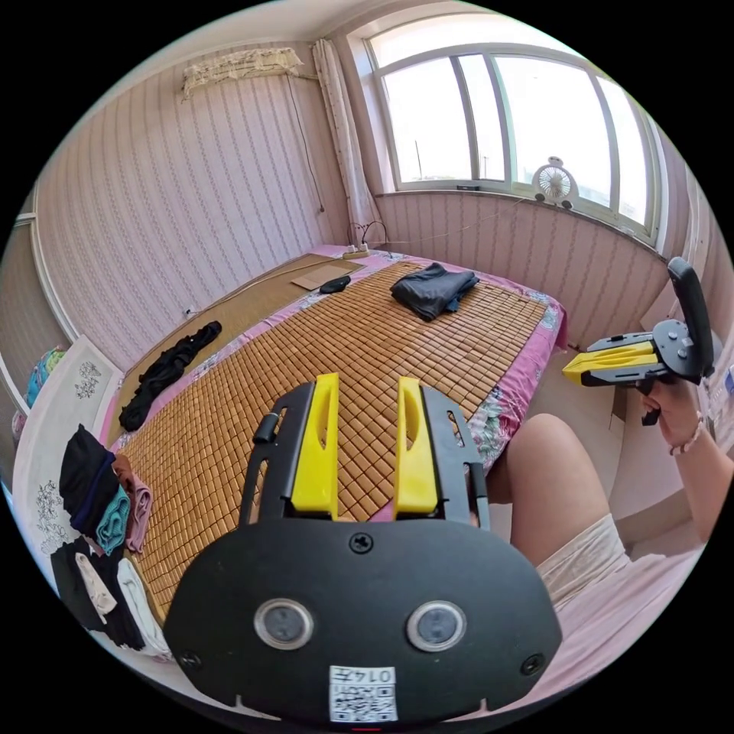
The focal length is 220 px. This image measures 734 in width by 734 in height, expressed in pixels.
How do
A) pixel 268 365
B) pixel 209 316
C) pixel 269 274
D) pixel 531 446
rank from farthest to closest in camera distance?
pixel 269 274
pixel 209 316
pixel 268 365
pixel 531 446

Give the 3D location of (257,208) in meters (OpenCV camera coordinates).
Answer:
(-0.913, -1.344, 1.285)

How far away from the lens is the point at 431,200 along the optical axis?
49.90 inches

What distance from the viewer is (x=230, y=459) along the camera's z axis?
47.4cm

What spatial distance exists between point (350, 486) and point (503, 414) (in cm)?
37.2

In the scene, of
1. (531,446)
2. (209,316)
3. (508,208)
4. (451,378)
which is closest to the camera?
(531,446)

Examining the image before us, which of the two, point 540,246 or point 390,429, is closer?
point 390,429

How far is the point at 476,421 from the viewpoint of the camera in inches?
17.21

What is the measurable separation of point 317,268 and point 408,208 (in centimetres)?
95.3

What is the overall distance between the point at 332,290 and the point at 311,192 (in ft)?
4.43

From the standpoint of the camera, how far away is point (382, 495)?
0.37 m

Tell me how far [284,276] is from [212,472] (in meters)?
1.34

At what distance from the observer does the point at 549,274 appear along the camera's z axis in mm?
988

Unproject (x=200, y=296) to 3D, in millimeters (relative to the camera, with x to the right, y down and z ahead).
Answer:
(-1377, -636, 1357)

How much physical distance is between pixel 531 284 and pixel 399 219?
120.5 cm

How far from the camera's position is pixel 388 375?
0.57 metres

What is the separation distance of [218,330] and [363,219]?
156.0cm

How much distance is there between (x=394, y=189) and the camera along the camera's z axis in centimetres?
150.6

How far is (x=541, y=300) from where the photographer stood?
26.90 inches

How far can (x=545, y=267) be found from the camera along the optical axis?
983mm

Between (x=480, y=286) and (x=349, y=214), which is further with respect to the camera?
(x=349, y=214)

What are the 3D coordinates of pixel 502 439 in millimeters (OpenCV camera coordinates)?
(295, 143, 412)

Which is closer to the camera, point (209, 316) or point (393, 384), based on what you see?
point (393, 384)
